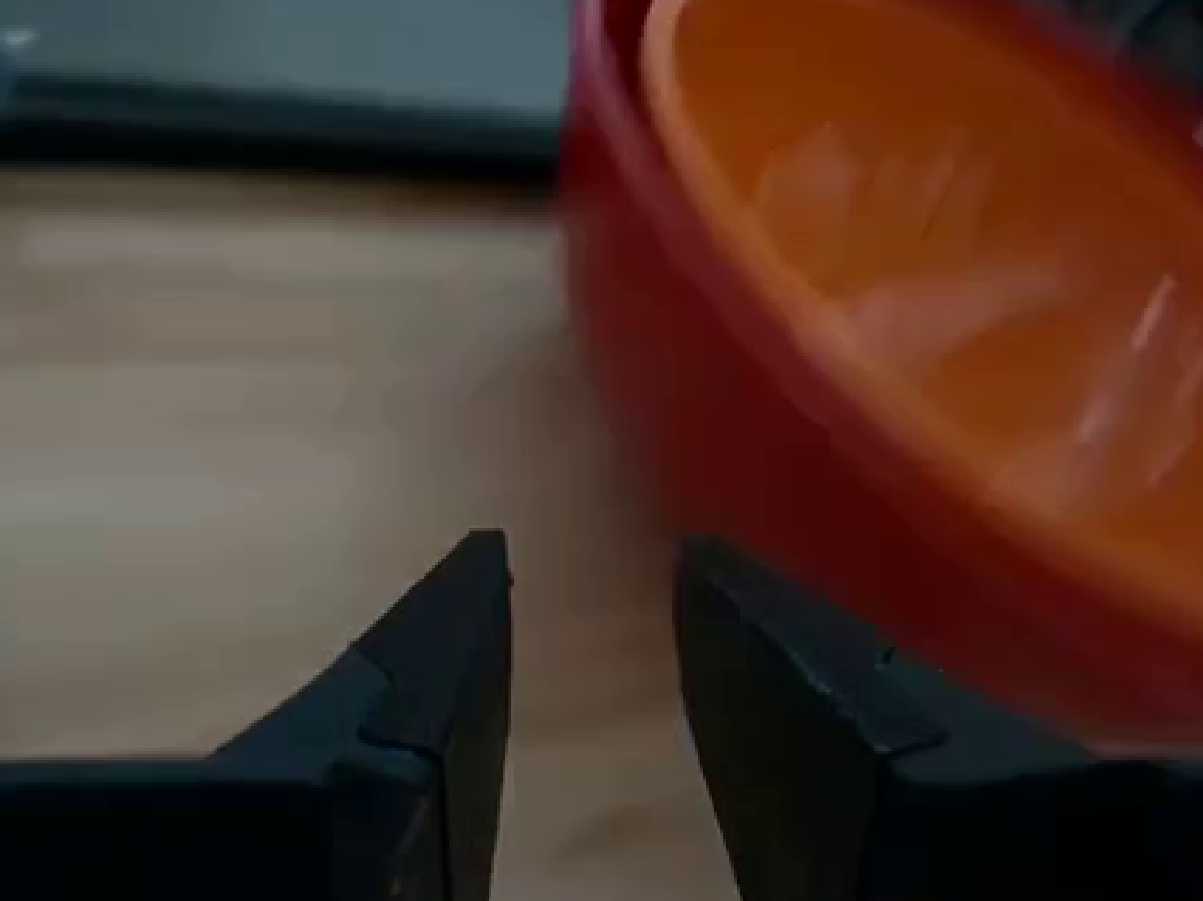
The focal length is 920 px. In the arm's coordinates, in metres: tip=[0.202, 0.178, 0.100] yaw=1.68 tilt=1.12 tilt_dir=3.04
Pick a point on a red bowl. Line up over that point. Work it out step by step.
Red bowl: at (741, 470)
Spot straight below the gripper: (361, 840)
Offset right in the image ≈ 0.051 m
Offset up in the image ≈ 0.056 m
Image right, in the arm's axes = (cos(yaw), sin(yaw)) = (cos(1.68), sin(1.68)) = (-0.109, 0.994)
Image up, in the arm's axes = (-sin(yaw), cos(yaw)) = (-0.994, -0.109)
Move = offset right * image right + offset up * image up = 0.051 * (-0.109, 0.994) + 0.056 * (-0.994, -0.109) = (-0.061, 0.045) m
New position = tip + move = (0.202, 0.178) + (-0.061, 0.045) = (0.141, 0.223) m
Length of the move = sqrt((-0.061)^2 + 0.045^2) = 0.076 m
Lined up already (within 0.02 m)? 0.076 >= 0.02, so no
